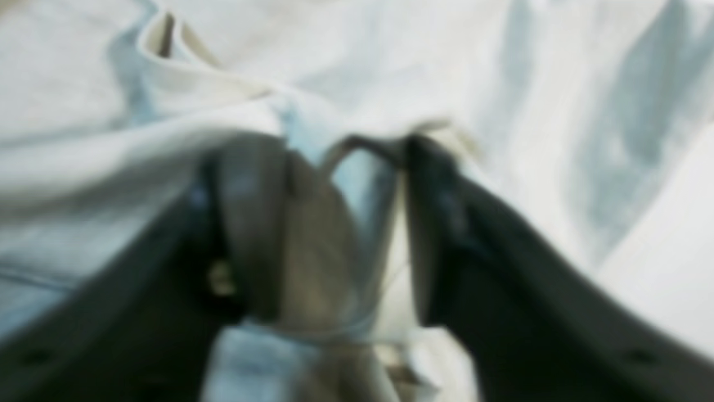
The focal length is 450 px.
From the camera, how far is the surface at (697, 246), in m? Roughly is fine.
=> Measured from the camera, the surface at (697, 246) is 0.16 m away.
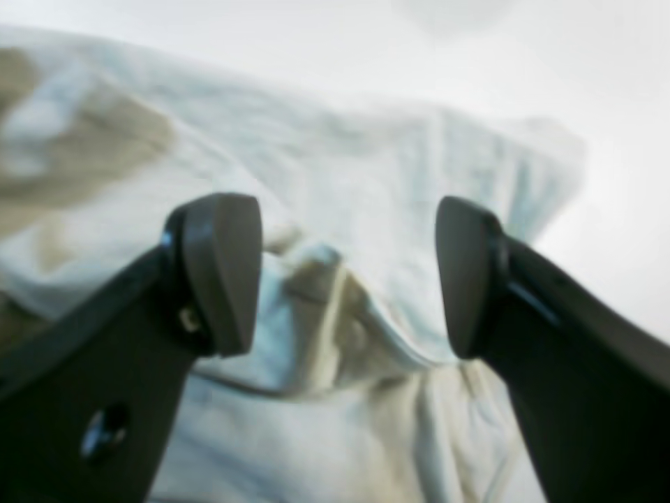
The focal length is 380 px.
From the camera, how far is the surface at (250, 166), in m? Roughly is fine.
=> Measured from the camera, the surface at (250, 166) is 0.18 m away.
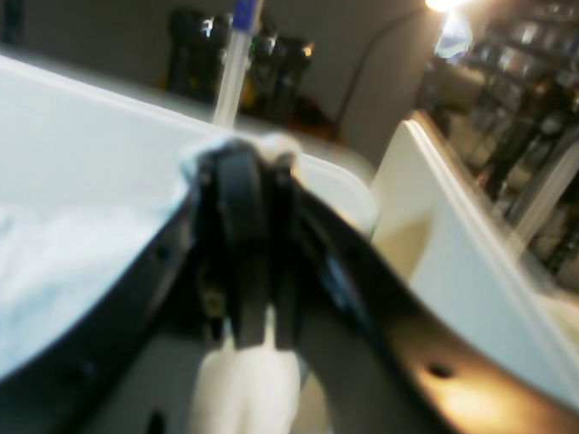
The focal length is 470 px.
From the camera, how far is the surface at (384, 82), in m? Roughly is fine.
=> Measured from the camera, the surface at (384, 82) is 2.34 m away.
